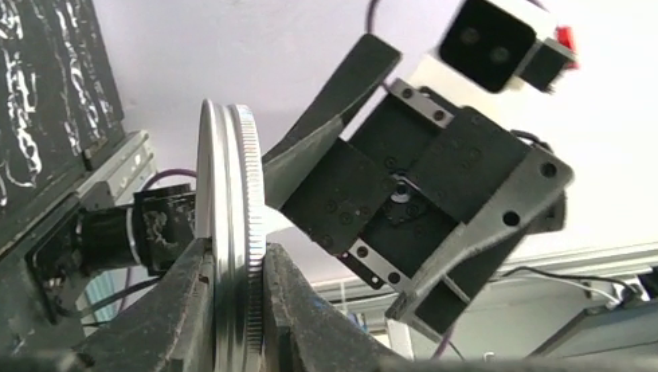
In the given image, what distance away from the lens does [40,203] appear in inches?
19.42

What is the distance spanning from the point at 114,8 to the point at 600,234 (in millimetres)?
759

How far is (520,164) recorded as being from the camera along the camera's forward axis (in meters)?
0.281

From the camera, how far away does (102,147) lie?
2.168ft

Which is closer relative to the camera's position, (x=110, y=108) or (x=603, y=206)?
(x=110, y=108)

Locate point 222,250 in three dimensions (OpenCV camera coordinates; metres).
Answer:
(-0.024, 0.014, 0.126)

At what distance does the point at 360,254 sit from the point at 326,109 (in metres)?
0.075

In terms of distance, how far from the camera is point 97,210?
545 mm

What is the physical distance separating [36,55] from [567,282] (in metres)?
0.768

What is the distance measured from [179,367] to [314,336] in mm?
22

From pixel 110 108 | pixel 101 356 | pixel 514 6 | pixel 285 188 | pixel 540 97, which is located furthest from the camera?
pixel 540 97

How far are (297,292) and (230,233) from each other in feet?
0.096

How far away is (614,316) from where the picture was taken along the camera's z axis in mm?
830

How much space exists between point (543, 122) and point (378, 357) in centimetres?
81.8

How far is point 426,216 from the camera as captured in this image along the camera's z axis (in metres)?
0.297

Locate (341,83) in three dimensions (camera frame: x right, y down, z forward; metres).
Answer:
(0.005, -0.050, 0.286)

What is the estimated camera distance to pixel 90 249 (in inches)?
20.69

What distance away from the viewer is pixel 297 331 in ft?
0.284

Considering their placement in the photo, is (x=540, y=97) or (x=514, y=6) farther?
(x=540, y=97)

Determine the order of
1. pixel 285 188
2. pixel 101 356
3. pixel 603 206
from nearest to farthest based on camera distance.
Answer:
pixel 101 356 < pixel 285 188 < pixel 603 206

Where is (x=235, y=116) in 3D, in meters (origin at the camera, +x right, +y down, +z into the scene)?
(-0.024, -0.018, 0.146)

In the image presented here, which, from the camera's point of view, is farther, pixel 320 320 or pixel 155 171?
pixel 155 171

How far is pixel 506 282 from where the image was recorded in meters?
0.911
